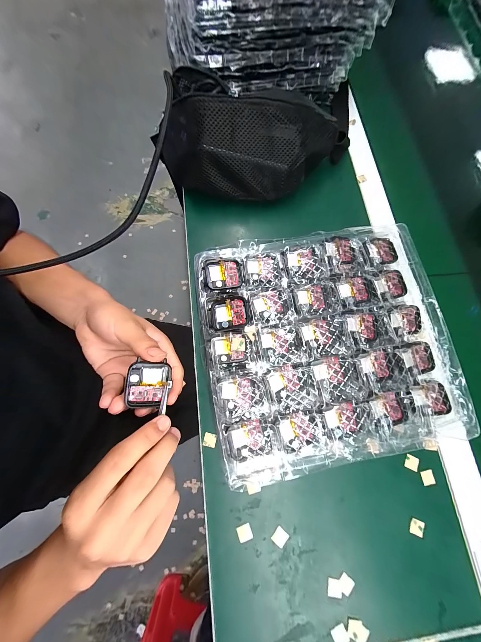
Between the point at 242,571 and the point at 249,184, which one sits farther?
the point at 249,184

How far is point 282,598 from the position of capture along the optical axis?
0.240 m

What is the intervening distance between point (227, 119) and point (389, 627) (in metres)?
0.612

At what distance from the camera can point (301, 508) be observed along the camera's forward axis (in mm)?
262

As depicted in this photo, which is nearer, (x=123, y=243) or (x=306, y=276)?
(x=306, y=276)

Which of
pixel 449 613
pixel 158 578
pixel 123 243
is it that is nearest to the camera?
pixel 449 613

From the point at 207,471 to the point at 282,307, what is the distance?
22.1cm

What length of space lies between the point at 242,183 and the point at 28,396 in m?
0.418

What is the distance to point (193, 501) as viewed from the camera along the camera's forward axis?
34.36 inches

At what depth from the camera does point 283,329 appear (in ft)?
0.852

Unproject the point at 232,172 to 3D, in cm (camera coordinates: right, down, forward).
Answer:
(-1.1, -20.9, 31.2)

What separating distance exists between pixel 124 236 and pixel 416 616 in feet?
4.510

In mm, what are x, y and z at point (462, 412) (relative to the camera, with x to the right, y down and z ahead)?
(247, 102, 247)

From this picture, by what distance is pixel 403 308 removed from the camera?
0.276m

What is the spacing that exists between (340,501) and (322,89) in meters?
0.639

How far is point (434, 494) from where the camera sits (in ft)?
0.879

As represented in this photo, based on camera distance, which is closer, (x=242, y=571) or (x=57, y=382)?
(x=242, y=571)

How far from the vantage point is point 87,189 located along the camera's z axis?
1.259 m

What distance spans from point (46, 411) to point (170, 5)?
71.3 centimetres

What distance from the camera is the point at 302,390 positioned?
0.801 feet

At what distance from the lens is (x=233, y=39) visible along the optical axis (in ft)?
1.028

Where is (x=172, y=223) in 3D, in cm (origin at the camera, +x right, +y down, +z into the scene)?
(-35.0, -50.0, 113.4)

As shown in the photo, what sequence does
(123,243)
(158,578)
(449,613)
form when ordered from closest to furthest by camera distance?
(449,613), (158,578), (123,243)
